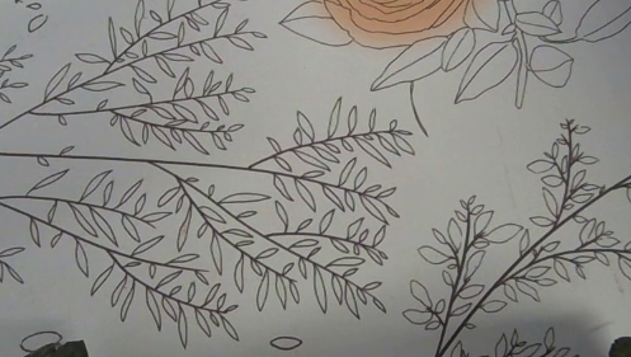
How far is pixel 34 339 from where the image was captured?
0.107 meters

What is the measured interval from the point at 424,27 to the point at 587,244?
5.5 centimetres

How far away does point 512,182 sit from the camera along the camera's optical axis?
0.106 m

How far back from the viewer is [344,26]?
4.62 inches

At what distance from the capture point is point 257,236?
10.8cm

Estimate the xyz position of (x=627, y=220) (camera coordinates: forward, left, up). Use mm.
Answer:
(103, -60, -8)

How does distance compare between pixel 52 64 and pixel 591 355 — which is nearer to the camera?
pixel 591 355

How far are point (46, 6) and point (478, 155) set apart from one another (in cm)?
10.0

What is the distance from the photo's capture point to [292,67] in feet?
0.381

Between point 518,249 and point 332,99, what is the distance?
0.155ft

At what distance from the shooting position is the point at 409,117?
0.365ft

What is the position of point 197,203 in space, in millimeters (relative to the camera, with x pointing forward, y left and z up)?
(111, 23, -5)

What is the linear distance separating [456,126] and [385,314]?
0.040 m

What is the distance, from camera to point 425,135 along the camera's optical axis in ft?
0.361

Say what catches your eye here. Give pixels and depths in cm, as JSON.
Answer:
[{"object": "floral tablecloth", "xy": [175, 123], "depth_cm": 11.5}]

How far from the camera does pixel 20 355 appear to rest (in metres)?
0.106
